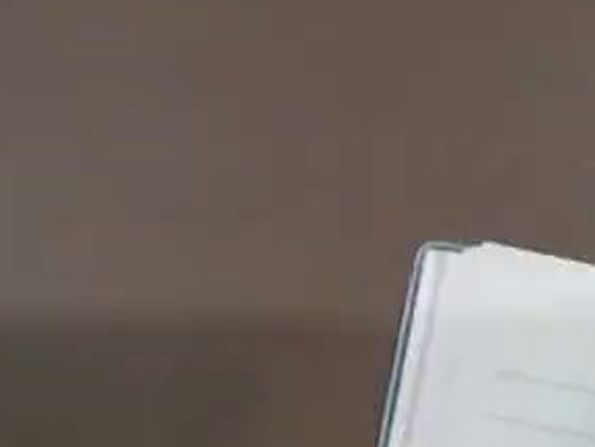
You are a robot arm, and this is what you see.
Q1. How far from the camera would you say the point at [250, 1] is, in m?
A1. Around 0.159 metres.

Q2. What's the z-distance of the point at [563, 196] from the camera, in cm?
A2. Around 14.3 centimetres.

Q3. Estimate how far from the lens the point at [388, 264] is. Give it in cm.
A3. Around 14.9 centimetres.

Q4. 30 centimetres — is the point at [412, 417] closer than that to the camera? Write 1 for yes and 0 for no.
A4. 1

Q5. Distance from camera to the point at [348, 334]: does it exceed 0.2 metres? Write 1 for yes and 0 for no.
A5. 0

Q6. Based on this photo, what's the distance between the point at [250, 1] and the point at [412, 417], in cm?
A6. Around 8.4 centimetres.

